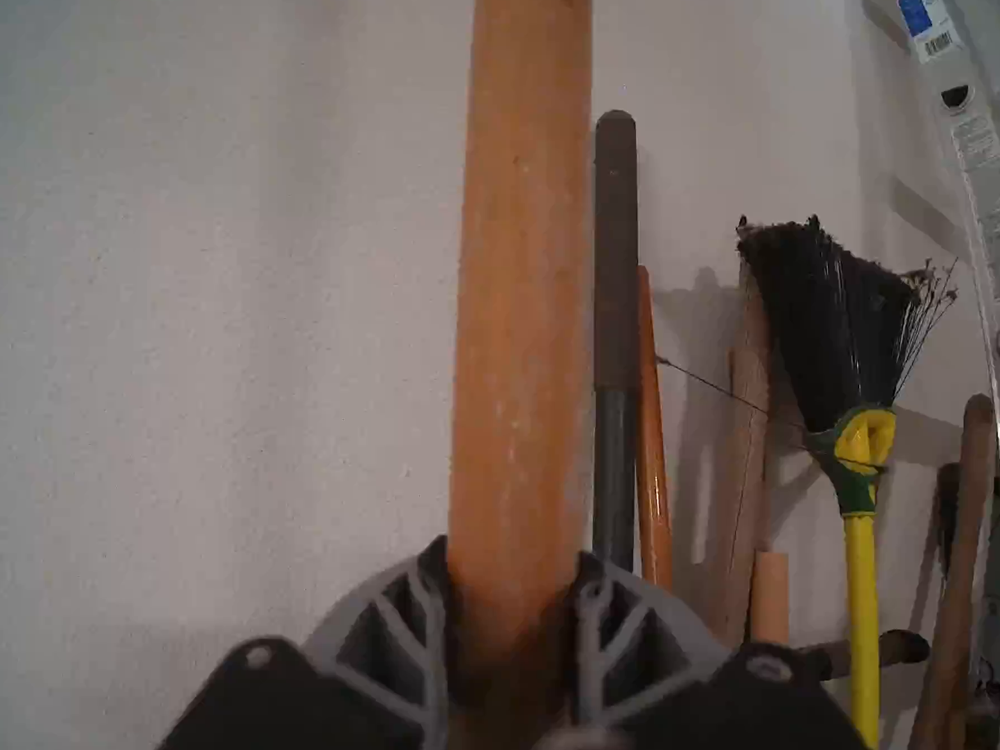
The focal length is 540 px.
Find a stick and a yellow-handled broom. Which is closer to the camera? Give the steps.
Stick: at (521, 330), depth: about 11.0 cm
Yellow-handled broom: at (851, 322), depth: about 46.1 cm
Comparison: 11.0 < 46.1
Closer to the camera: stick
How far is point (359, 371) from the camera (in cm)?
36.6
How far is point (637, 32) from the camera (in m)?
0.490
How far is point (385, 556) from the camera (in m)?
0.370
